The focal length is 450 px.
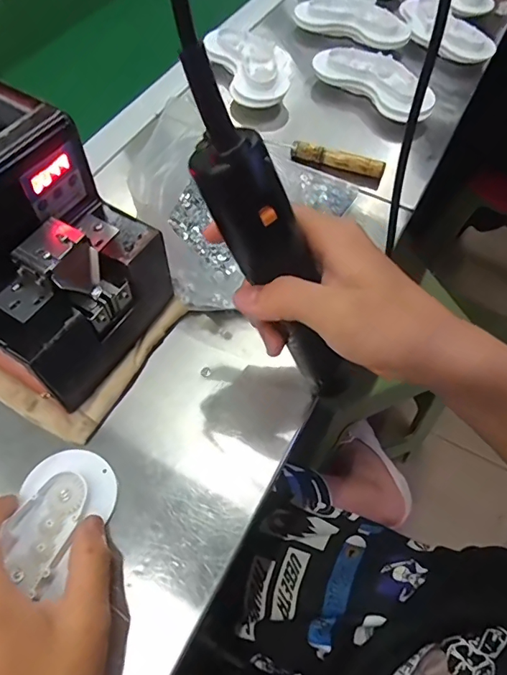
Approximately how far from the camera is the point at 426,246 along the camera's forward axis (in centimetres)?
130.6

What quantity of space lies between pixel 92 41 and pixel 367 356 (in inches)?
39.25

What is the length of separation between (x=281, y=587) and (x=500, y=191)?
0.874 meters

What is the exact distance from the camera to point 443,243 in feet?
4.201

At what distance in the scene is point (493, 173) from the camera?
87.7 cm

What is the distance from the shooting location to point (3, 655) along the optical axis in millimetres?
208

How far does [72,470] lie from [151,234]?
165 mm

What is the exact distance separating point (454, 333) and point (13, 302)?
25.6 cm

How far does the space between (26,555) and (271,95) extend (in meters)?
0.497

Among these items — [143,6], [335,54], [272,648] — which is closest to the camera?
[272,648]

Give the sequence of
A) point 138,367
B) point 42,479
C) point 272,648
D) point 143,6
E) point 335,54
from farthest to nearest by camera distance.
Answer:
point 143,6 → point 335,54 → point 272,648 → point 138,367 → point 42,479

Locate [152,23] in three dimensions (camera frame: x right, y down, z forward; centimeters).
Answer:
(-21.3, -66.5, 96.4)

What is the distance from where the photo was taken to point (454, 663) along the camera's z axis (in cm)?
30.7

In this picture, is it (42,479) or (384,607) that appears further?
(384,607)

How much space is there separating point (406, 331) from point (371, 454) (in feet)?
2.174

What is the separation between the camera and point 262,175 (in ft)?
0.689

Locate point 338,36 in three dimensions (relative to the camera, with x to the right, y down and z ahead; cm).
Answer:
(11.1, -39.4, 59.7)

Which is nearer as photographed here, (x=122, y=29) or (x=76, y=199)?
(x=76, y=199)

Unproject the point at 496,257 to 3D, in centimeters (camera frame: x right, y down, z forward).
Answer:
(71.5, -23.4, 133.6)

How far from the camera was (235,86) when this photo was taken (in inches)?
20.09

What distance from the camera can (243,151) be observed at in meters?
0.196

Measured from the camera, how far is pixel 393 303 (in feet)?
0.758

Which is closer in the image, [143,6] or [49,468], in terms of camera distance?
[49,468]
